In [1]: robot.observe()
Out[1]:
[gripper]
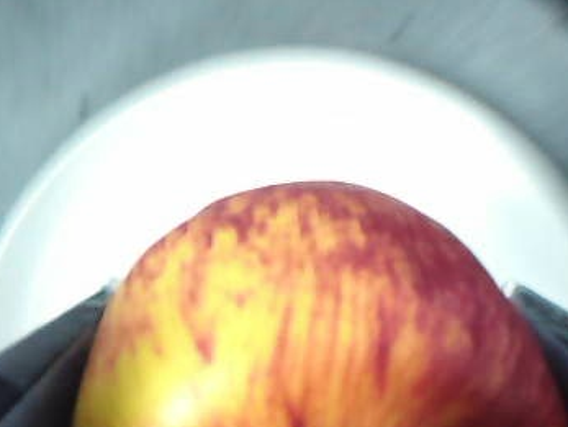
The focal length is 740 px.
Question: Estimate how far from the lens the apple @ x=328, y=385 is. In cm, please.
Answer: 8.2 cm

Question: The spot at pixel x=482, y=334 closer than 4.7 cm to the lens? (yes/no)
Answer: no

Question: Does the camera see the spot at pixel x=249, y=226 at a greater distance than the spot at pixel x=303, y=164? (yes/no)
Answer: no

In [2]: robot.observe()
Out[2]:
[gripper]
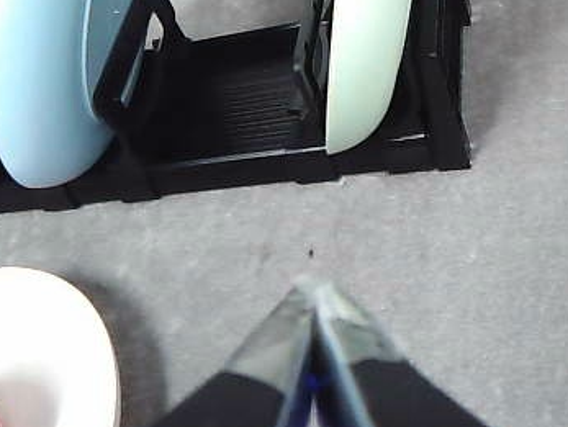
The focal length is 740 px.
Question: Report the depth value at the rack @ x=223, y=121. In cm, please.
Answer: 43.8 cm

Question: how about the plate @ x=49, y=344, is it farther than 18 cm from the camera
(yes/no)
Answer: yes

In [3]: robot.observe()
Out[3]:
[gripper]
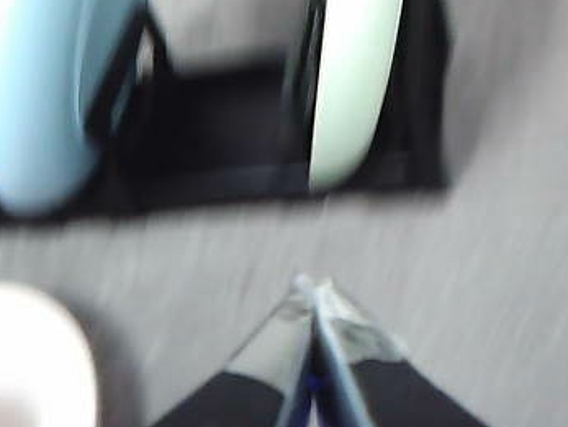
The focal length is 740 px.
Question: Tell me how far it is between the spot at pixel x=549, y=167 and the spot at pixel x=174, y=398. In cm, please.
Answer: 21.5 cm

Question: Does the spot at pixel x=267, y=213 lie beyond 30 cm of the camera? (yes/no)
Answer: yes

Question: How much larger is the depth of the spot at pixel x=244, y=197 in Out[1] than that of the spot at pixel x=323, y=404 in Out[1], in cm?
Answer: 2.1 cm

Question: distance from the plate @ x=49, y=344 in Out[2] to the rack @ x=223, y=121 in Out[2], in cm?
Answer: 15.5 cm

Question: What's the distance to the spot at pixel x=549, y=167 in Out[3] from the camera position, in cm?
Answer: 36.4 cm

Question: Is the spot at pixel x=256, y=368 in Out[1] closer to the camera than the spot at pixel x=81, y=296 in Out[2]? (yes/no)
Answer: yes

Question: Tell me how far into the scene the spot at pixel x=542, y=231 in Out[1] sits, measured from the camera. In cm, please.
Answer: 22.5 cm

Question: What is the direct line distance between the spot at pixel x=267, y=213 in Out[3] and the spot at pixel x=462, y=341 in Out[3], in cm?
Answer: 13.4 cm

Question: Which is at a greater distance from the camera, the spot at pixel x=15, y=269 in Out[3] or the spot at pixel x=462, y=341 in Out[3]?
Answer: the spot at pixel x=15, y=269 in Out[3]

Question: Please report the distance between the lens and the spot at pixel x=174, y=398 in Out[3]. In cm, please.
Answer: 36.0 cm

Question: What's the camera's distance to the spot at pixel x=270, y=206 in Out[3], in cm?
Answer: 41.0 cm

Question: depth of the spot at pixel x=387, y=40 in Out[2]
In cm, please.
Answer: 27.3 cm

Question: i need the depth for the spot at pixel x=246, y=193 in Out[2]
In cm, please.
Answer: 40.6 cm

